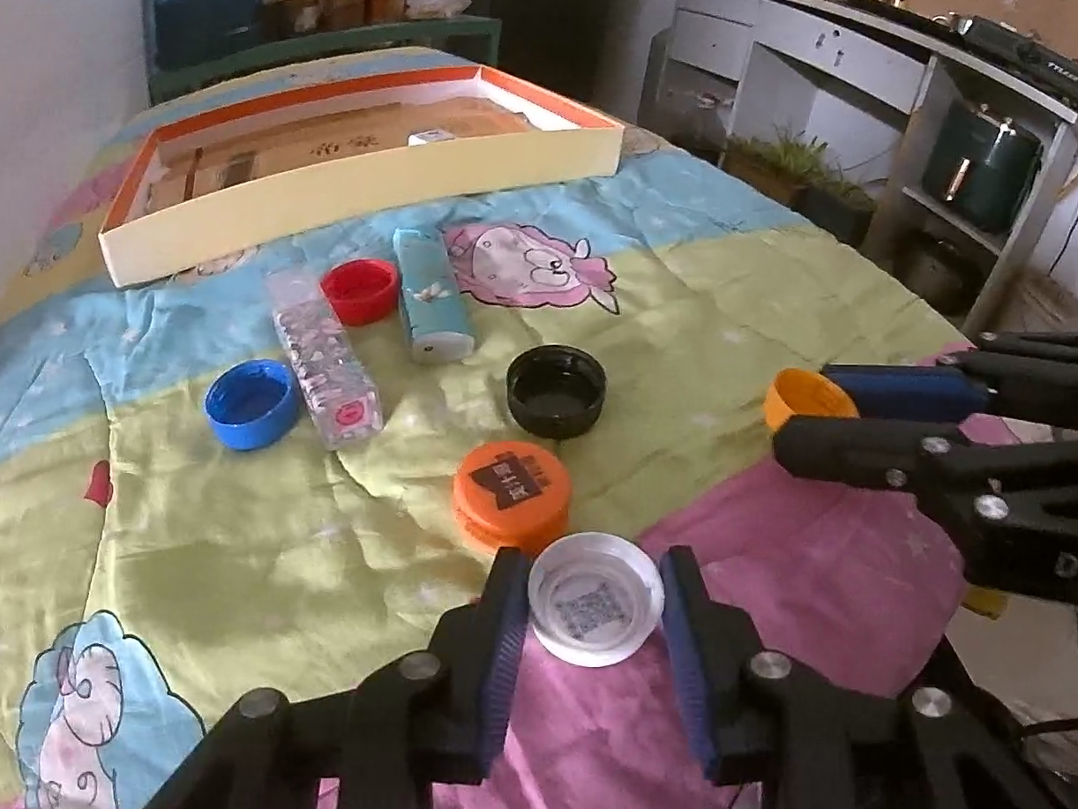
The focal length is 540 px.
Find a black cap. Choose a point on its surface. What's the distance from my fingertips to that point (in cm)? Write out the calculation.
Where the fingertips would meet: pixel (597, 564), depth ≈ 13.1 cm
Black cap: pixel (557, 392), depth ≈ 16.7 cm
Forward = object depth - fingertip depth = 16.7 - 13.1 = 3.6 cm
Right of the fingertips ≈ -1.2 cm
Down from the fingertips ≈ -4.4 cm
Straight-line distance = √(forward² + right² + down²) = √(3.6² + (-1.2)² + (-4.4)²) = 5.8 cm
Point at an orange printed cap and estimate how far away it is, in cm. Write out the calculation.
Pixel: (512, 492)
Opposite edges: (451, 495), (570, 500)
Size in the image = √((570 - 451)² + (500 - 495)²) = 119 px
Actual size ≈ 2.9 cm
Depth = focal length × actual size / size in the image = 540 × 2.9 / 119 = 13.2 cm
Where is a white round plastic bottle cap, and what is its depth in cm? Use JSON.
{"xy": [595, 597], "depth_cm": 11.9}
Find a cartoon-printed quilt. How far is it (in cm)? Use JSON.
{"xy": [250, 557], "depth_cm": 11.7}
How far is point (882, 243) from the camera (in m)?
1.170
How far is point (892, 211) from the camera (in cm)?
110.6
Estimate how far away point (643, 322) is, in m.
0.209
